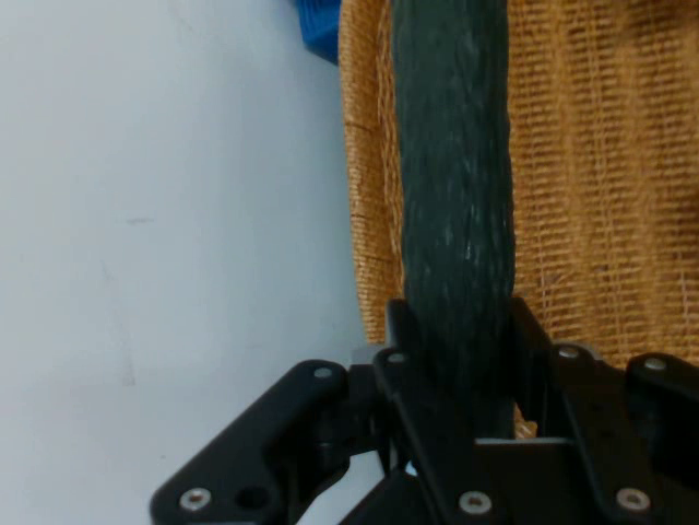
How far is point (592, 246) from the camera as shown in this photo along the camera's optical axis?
1.063 feet

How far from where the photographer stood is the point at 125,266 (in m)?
0.39

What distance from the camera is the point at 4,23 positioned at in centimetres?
38.7

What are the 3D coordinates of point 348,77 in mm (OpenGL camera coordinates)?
(-1, 91, -326)

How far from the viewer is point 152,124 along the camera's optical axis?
42.8 cm

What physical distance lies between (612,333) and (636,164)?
0.265ft

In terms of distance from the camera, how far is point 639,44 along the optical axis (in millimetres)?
318

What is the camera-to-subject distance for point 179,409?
0.39m

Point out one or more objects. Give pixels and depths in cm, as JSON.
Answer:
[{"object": "cucumber", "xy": [453, 186], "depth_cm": 17.1}]

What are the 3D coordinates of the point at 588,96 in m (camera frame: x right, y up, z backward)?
(0.117, 0.081, -0.328)

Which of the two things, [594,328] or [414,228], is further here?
[594,328]

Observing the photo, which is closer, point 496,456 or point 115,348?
point 496,456

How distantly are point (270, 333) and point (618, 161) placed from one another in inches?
9.43

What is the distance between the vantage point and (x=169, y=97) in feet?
1.45

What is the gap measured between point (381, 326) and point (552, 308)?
85 mm

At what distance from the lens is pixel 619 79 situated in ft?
1.06

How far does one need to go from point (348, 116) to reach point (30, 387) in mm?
218

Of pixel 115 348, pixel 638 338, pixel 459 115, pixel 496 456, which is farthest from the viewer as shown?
pixel 115 348
